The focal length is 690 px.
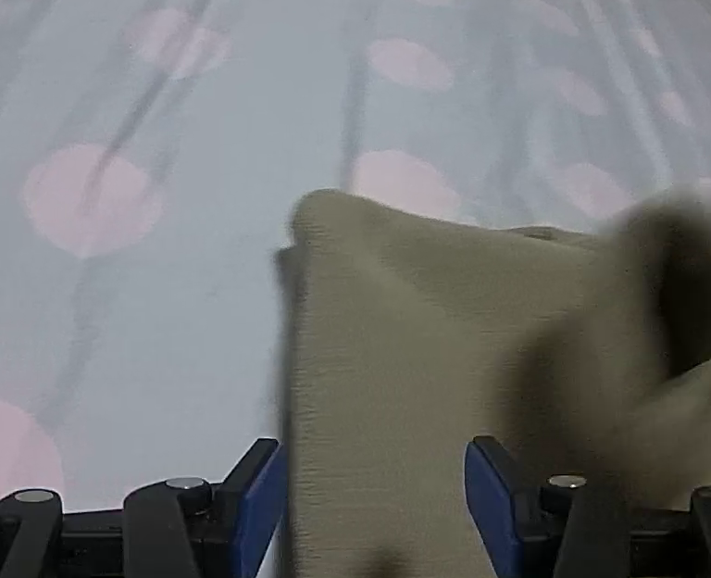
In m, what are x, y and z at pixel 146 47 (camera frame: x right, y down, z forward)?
(-0.139, -0.159, 0.421)

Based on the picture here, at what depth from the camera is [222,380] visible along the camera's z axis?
0.980ft

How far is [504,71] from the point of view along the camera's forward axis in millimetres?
585

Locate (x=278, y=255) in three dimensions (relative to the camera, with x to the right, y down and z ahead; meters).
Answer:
(-0.040, -0.017, 0.354)

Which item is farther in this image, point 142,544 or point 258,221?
point 258,221

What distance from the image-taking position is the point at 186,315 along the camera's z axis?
31.2 centimetres

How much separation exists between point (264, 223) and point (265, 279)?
0.038 metres

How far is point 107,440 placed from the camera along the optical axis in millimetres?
261

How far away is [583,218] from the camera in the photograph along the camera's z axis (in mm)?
499

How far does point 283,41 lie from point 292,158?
5.19 inches

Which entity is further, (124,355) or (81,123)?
(81,123)

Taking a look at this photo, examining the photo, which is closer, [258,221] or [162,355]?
[162,355]

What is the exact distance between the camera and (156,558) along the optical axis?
3.09 inches

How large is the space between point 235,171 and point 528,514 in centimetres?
31.3

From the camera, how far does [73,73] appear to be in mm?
381

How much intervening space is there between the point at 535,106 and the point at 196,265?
36.4 centimetres

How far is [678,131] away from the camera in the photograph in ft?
2.197

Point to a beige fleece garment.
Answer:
(432, 338)
